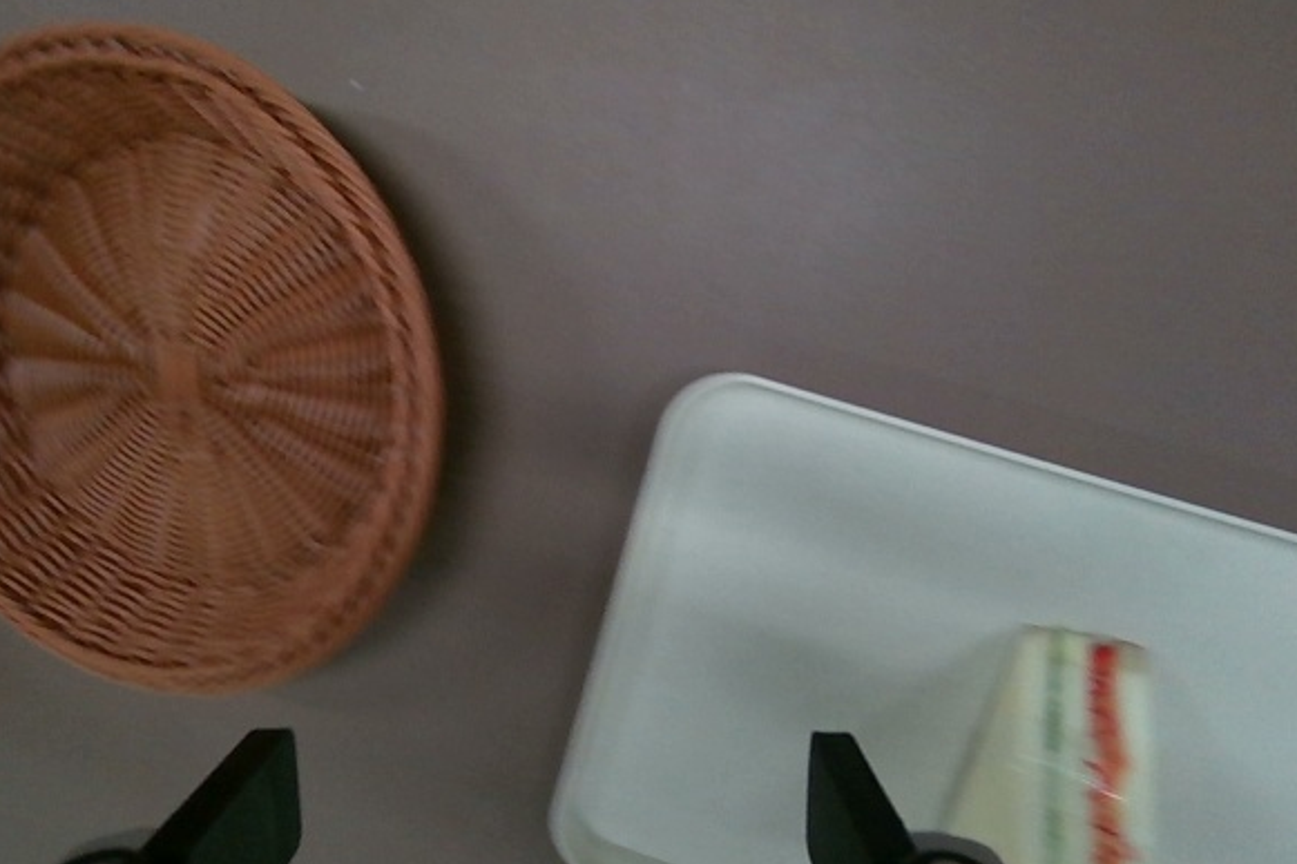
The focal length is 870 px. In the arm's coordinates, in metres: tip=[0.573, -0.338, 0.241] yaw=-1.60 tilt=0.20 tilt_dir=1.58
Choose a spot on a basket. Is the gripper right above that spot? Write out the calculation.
Basket: at (152, 365)
Going straight down, the gripper lands at: (700, 492)
Gap right in the image ≈ -0.266 m
Gap up in the image ≈ 0.057 m
Image right, in the arm's axes = (cos(yaw), sin(yaw)) = (cos(-1.60), sin(-1.60)) = (-0.029, -1.000)
Image up, in the arm's axes = (-sin(yaw), cos(yaw)) = (1.000, -0.029)
Move = gap right × image right + gap up × image up = -0.266 × (-0.029, -1.000) + 0.057 × (1.000, -0.029) = (0.065, 0.264) m
Target = tip + move = (0.573, -0.338) + (0.065, 0.264) = (0.638, -0.074) m
Length of the move = √(0.065² + 0.264²) = 0.272 m
Lined up (within 0.02 m)? 0.272 ≥ 0.02, so no
